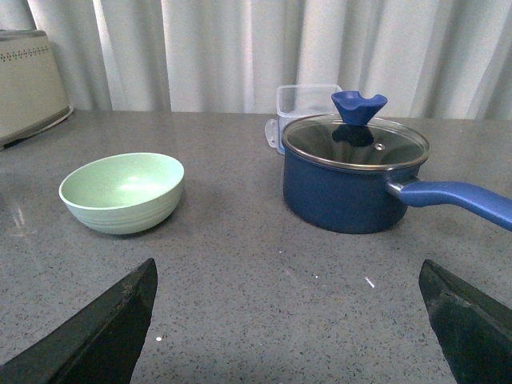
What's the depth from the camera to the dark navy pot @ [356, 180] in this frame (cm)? 32.4 cm
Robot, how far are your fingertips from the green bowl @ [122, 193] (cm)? 37.1 cm
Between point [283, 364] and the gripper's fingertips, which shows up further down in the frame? Point [283, 364]
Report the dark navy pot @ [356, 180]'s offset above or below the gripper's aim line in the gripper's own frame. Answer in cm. Down 7.9 cm
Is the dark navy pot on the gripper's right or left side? Right
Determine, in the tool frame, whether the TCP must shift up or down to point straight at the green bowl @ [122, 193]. Down
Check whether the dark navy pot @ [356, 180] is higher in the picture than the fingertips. Yes
